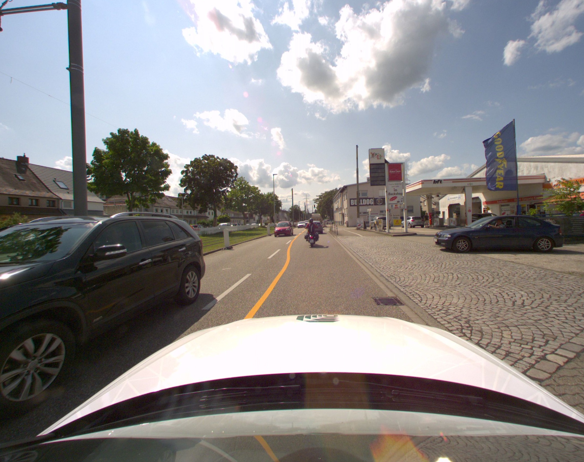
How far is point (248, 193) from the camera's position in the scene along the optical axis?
179 ft

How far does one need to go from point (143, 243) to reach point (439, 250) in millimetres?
10240

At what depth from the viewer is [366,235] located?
21.4m

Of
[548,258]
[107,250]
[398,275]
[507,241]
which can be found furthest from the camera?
[507,241]

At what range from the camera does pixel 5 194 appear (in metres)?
29.9

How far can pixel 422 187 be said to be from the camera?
24.3 meters

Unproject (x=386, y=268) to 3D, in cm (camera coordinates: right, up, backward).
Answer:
(286, -111, -743)

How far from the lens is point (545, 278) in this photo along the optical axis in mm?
5050

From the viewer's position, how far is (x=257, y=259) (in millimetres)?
10481

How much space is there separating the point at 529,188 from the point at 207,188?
39.5 m

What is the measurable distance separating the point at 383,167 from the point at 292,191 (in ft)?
151

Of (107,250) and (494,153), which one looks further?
(494,153)

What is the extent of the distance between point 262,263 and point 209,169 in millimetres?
30824

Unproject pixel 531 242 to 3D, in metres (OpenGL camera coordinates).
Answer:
(8.72, -0.43, -8.51)

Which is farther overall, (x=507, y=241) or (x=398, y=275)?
(x=507, y=241)

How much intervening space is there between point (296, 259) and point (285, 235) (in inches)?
679

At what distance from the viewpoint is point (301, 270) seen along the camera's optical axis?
777cm

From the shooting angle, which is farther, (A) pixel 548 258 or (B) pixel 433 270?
(A) pixel 548 258

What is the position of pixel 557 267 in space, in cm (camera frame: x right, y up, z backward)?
(668, -92, -586)

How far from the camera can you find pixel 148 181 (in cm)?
2402

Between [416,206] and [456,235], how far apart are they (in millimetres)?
49196

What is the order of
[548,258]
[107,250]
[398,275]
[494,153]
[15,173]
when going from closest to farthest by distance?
[107,250] < [398,275] < [548,258] < [494,153] < [15,173]

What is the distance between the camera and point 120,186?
2083 centimetres
